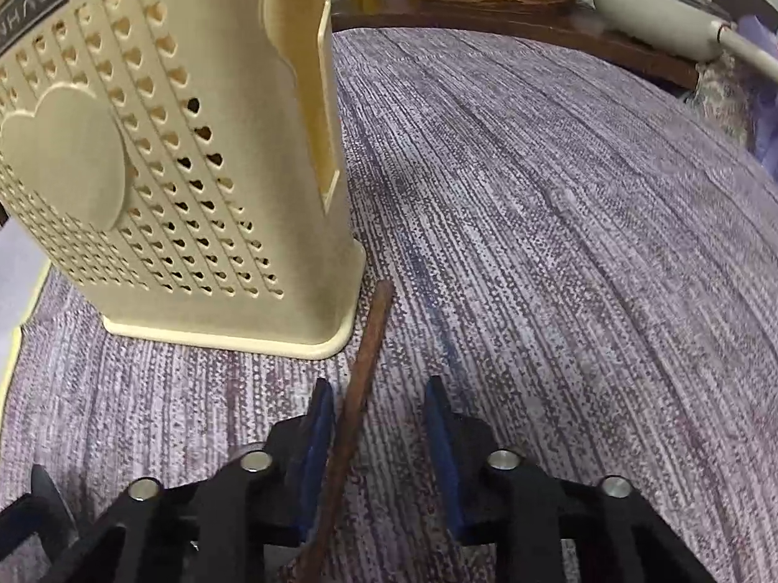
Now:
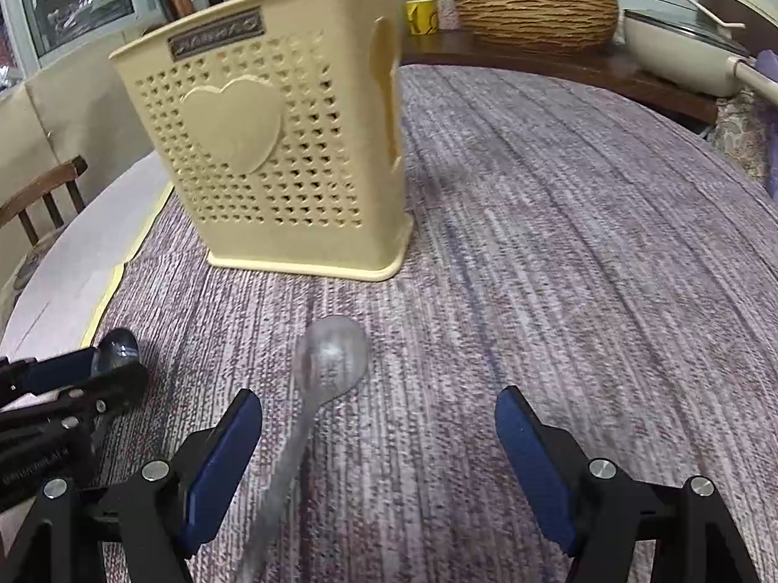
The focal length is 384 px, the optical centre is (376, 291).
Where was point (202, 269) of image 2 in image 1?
[98, 337]
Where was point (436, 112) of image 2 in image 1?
[385, 83]
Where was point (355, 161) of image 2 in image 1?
[256, 207]
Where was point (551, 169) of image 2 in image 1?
[542, 158]
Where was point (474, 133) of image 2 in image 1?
[436, 109]
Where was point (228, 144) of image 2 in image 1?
[69, 192]
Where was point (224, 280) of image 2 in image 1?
[122, 356]
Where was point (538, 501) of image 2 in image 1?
on the gripper
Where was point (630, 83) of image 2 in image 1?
[605, 44]
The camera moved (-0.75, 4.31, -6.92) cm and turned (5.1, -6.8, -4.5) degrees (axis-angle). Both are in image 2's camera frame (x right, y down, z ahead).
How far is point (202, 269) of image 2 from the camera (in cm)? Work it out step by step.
Same point in image 1: (98, 337)
Lens distortion: too large to triangulate
Depth ≈ 24.1 cm
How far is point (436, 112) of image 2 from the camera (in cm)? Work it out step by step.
Same point in image 1: (385, 83)
Lens distortion: too large to triangulate
Depth ≈ 38.5 cm
